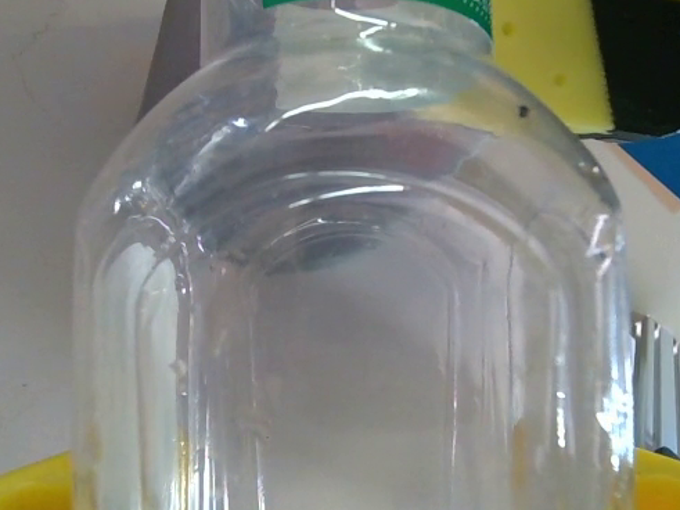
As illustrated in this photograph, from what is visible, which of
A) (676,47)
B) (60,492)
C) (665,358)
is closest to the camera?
(60,492)

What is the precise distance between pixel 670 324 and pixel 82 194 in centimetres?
65.9

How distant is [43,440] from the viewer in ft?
0.817

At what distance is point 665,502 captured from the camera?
0.071 metres

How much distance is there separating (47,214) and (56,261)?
0.113ft

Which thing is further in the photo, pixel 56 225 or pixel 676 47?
pixel 56 225

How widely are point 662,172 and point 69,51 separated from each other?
1.940 feet

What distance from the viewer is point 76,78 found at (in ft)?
1.331

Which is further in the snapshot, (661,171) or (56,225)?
(661,171)

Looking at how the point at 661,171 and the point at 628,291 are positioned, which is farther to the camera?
the point at 628,291

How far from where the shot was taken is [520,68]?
12.6cm

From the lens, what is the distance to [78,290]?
294mm

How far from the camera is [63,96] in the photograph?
0.387 metres

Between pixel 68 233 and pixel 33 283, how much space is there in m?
0.041

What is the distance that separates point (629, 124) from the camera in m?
0.134

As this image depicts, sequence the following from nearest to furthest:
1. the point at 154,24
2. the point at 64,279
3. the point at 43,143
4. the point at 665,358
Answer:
the point at 64,279 < the point at 43,143 < the point at 154,24 < the point at 665,358

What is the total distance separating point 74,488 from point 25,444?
21.0 cm

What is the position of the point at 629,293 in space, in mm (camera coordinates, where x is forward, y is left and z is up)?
(663, -355, -47)

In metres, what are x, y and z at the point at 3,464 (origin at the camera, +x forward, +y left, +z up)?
(0.235, 0.146, -0.091)

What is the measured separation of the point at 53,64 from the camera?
40.2 centimetres

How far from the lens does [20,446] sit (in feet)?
0.796

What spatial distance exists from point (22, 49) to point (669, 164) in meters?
0.620

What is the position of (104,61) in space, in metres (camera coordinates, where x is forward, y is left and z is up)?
(0.433, 0.189, 0.155)
